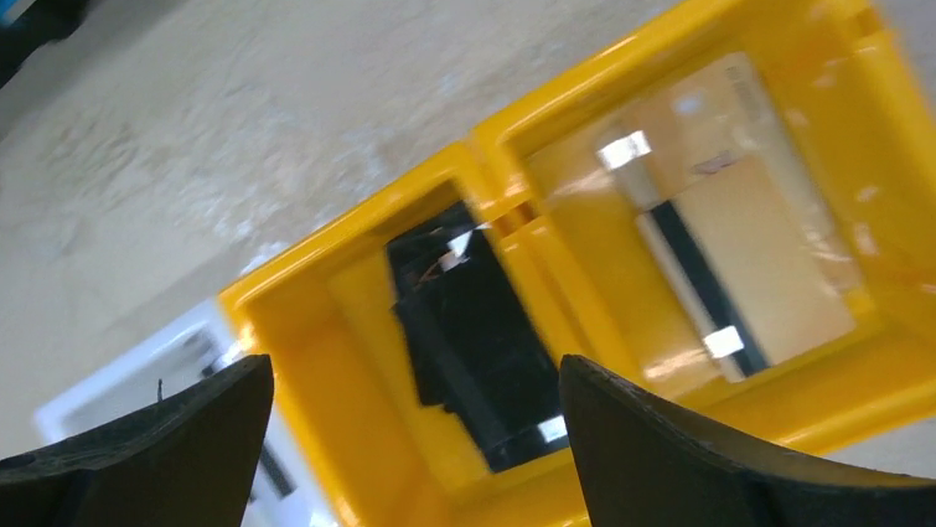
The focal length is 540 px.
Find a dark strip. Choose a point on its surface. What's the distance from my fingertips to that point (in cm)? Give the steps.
Where the fingertips would meet: pixel (413, 372), depth: about 14.8 cm
Dark strip: pixel (714, 299), depth: about 23.6 cm
Forward = object depth - fingertip depth = 23.6 - 14.8 = 8.8 cm
Right of the fingertips: about 13.2 cm
Down from the fingertips: about -1.6 cm
Straight-line distance = sqrt(forward^2 + right^2 + down^2) = sqrt(8.8^2 + 13.2^2 + (-1.6)^2) = 15.9 cm
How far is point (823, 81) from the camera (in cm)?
17.7
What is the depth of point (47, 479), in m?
0.059
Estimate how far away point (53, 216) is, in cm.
33.1
